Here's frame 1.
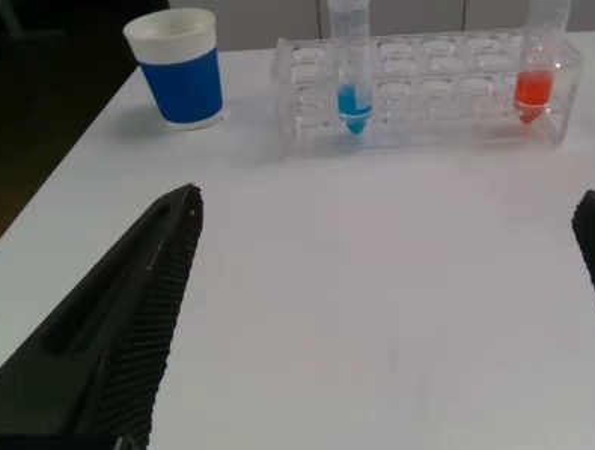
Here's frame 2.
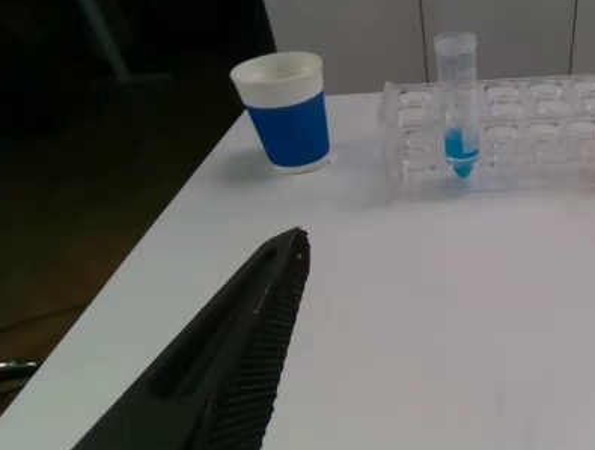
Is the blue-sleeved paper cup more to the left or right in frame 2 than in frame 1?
right
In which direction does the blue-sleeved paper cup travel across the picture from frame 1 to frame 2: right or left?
right
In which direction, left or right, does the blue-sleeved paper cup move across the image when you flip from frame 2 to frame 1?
left
